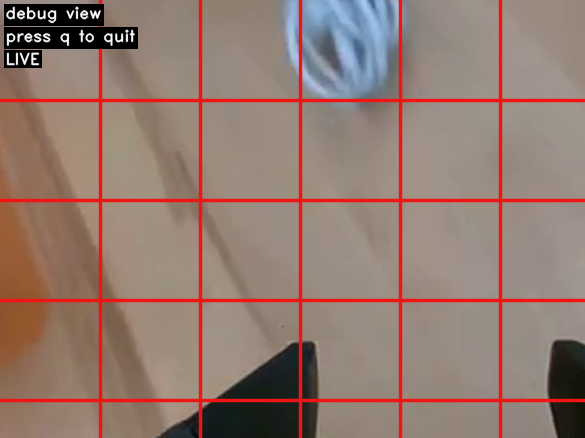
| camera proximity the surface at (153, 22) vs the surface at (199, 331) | The surface at (199, 331). |
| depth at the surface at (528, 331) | 193 mm. |
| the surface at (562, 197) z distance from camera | 204 mm. |
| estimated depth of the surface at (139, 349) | 237 mm. |
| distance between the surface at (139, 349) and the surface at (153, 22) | 143 mm. |
